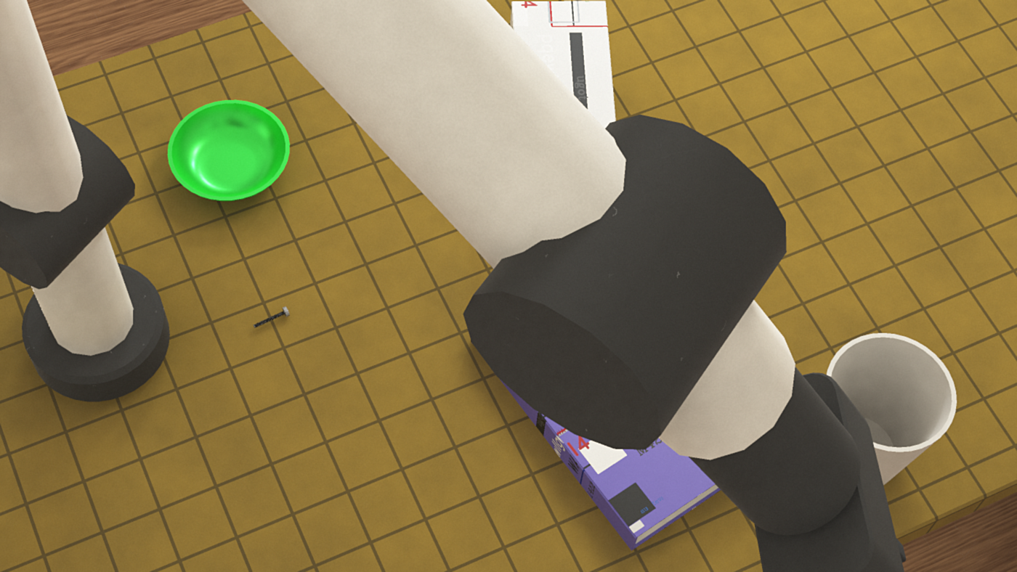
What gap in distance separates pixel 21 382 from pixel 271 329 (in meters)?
0.174

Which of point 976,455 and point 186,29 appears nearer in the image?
point 976,455

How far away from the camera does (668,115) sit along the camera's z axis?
1.226 m

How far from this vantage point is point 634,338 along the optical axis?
0.464 metres

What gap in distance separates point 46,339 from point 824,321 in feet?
1.783

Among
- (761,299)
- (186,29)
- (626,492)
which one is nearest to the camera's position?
(626,492)

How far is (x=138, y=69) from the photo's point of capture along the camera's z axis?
1227 millimetres

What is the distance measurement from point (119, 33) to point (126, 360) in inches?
49.54

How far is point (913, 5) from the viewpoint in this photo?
128.9cm

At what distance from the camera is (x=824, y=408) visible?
0.571 meters

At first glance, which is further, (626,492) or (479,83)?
(626,492)

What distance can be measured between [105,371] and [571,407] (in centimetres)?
62.7

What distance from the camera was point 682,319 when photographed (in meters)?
0.474

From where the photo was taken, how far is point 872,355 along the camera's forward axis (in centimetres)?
104.3

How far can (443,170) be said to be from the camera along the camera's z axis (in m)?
0.483

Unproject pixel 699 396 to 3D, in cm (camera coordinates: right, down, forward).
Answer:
(6.2, 3.6, 51.2)

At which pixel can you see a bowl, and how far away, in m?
[228, 150], 1.189 m

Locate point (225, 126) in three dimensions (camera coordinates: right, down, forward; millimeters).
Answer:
(-212, -120, 1195)
